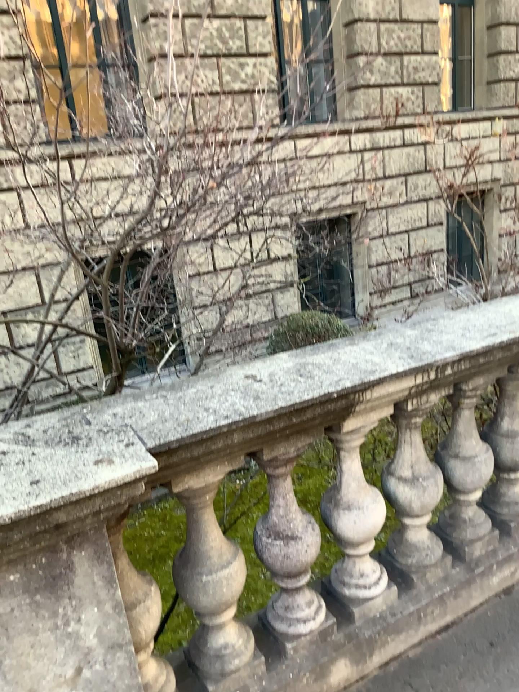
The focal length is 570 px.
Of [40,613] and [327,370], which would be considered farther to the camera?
[327,370]

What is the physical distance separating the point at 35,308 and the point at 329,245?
1200mm

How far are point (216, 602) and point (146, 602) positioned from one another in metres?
0.22

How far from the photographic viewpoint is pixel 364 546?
6.01ft

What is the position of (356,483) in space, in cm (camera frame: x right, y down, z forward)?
(30, 45, 176)

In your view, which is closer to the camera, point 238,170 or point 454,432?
point 238,170

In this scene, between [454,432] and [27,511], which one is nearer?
[27,511]

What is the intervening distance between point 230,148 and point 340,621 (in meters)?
1.56

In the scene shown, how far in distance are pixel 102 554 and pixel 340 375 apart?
0.71 meters

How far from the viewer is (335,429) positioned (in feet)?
5.24

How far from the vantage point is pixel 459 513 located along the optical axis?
2.03 m

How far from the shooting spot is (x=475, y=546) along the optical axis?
2074 millimetres

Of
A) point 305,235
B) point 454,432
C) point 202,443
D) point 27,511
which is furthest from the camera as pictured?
point 305,235

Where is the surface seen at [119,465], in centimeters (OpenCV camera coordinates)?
(-27, 25, 112)

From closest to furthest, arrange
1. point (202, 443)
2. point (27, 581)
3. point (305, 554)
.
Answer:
point (27, 581) < point (202, 443) < point (305, 554)

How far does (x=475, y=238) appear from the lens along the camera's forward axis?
2.87 meters

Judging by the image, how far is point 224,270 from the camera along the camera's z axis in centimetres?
178

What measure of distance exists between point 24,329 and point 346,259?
51.2 inches

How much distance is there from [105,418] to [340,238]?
55.2 inches

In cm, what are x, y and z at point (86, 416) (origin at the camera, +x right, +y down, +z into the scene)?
(-40, 18, 132)

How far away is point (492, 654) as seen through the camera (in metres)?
1.87

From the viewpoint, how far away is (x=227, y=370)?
1581mm

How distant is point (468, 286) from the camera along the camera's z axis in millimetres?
2982
